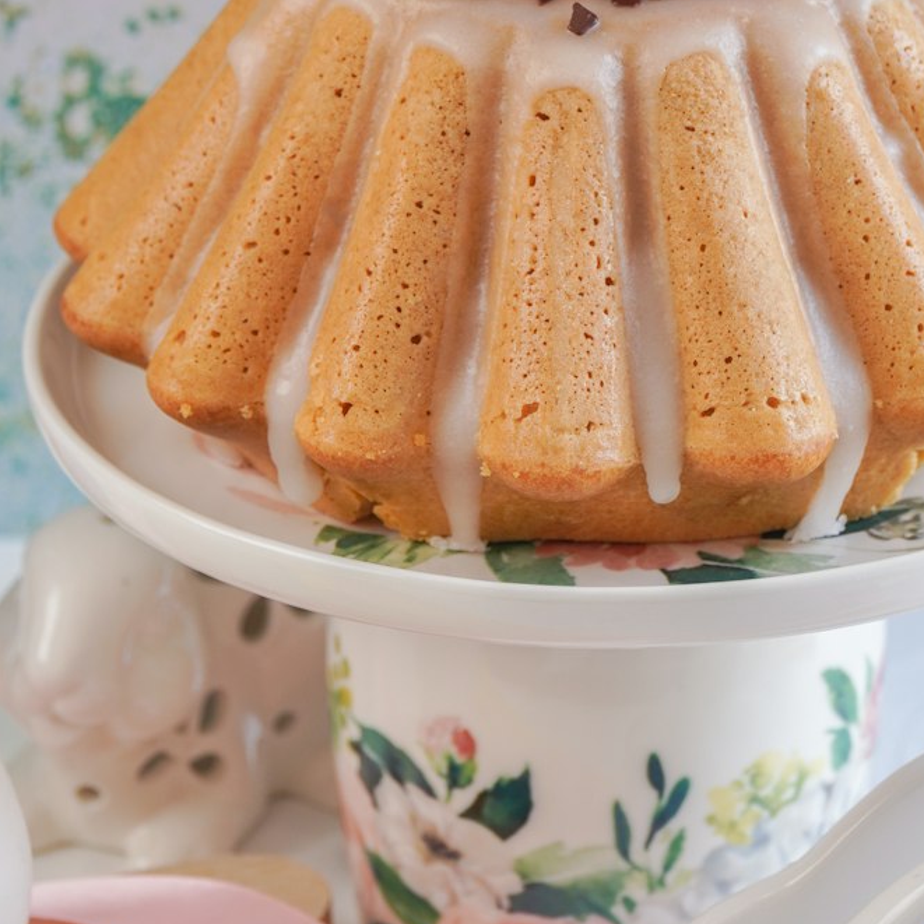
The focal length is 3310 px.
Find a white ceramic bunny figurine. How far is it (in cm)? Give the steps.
Position in the image: (150, 695)
Edge pixels: (16, 586), (330, 801)
Apparent span = √((330 − 16)² + (801 − 586)²) = 381 px
Physical span ≈ 6.9 cm
Depth = focal length × physical span / apparent span = 3310 × 6.9 / 381 = 59.9 cm
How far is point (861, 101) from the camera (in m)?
0.51
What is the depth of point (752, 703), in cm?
53.6
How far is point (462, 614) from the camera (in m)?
0.49
